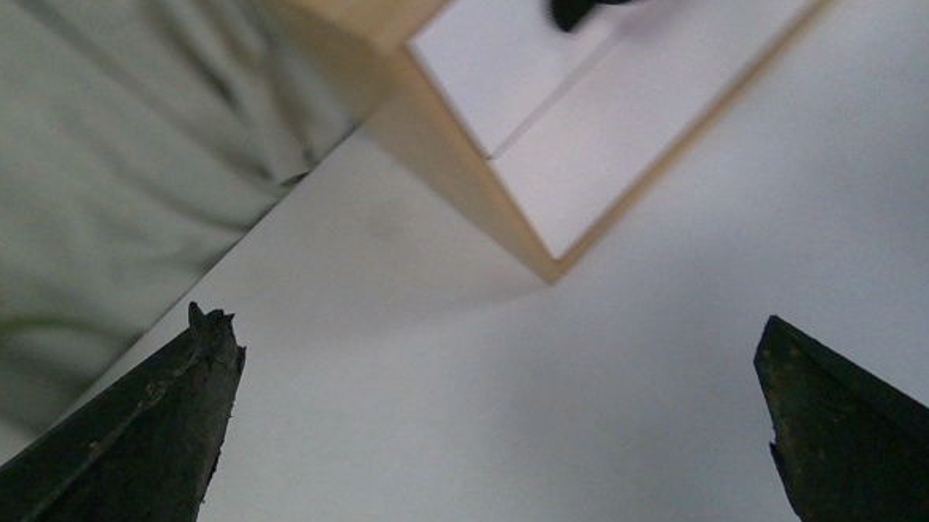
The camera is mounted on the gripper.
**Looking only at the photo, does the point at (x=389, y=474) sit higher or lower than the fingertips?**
lower

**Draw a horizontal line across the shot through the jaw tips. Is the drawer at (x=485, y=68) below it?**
no

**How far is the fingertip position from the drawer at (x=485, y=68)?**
0.212 meters

